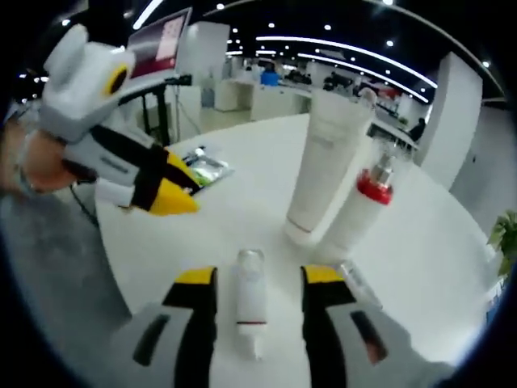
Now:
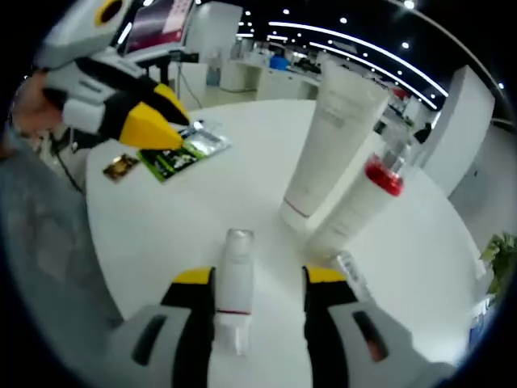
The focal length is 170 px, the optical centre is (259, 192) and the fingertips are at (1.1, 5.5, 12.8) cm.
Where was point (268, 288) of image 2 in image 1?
[279, 300]
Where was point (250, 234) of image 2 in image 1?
[259, 252]
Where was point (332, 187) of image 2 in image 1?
[330, 201]
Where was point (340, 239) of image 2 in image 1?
[342, 249]
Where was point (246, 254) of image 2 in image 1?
[258, 271]
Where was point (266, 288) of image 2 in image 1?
[277, 300]
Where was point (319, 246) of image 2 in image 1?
[323, 257]
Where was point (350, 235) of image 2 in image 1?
[351, 244]
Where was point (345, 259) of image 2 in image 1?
[348, 266]
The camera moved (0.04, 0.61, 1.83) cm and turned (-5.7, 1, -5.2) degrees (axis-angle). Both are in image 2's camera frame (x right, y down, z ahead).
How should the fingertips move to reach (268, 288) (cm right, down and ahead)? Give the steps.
Same point in image 1: (279, 300)
Lens distortion: too large to triangulate
Depth ≈ 15.2 cm
Right of the camera ≈ 0.9 cm
Down from the camera ≈ 9.8 cm
From the fingertips = (right, down, depth) − fingertips = (0.9, 9.8, 15.2) − (1.1, 5.5, 12.8) = (-0.2, 4.3, 2.4) cm
Between the fingers? no
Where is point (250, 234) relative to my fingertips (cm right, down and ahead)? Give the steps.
Same point in image 1: (259, 252)
Lens distortion: small
Without the rotation = (259, 252) rotated by (5.7, -1, 5.2) degrees = (252, 233)
Disparity in x = 252 − 250 = 2 px, too small to triangulate
Depth ≈ 16.6 cm
Right of the camera = (x − centre x) × depth ÷ focal length = (250 − 259) × 16.6 ÷ 170 = -0.9 cm
Down from the camera = (y − centre y) × depth ÷ focal length = (234 − 192) × 16.6 ÷ 170 = 4.1 cm
From the fingertips = (right, down, depth) − fingertips = (-0.9, 4.1, 16.6) − (1.1, 5.5, 12.8) = (-2.0, -1.4, 3.8) cm
Between the fingers? no
